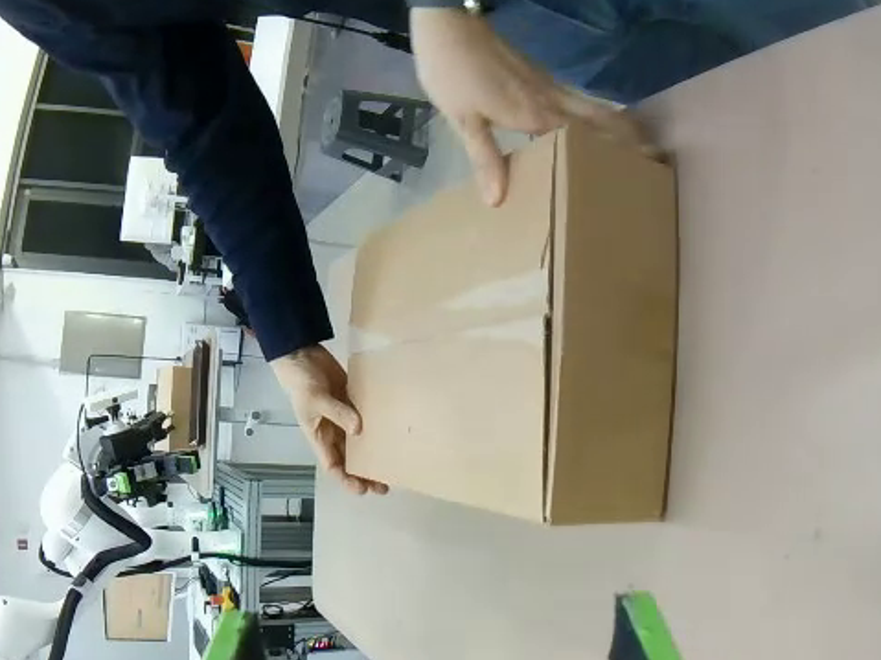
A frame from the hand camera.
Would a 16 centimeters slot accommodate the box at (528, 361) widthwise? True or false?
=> false
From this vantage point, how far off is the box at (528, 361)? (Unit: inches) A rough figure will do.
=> 15 inches
